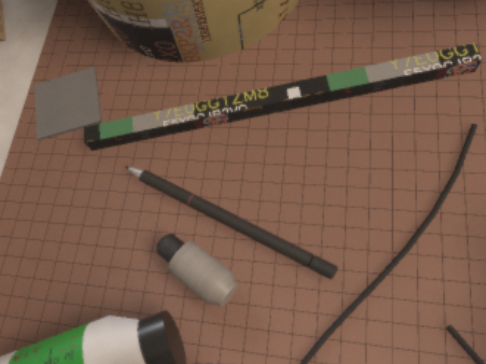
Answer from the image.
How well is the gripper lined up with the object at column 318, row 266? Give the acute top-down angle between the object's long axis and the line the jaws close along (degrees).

29

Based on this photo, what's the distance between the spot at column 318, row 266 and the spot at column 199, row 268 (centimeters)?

6.1

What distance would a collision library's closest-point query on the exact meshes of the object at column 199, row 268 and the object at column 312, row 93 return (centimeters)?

7.0

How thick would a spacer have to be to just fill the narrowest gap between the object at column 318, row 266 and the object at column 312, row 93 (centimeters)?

1.8

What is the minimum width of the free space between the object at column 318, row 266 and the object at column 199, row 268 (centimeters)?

1.9

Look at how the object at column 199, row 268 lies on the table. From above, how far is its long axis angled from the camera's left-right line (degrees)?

38

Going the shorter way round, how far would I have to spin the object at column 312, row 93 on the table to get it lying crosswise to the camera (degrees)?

8

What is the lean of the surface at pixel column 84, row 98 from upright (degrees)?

90

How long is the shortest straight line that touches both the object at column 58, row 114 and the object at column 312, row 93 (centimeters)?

0.8

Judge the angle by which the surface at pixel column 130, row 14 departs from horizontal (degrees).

83

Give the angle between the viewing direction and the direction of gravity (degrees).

24

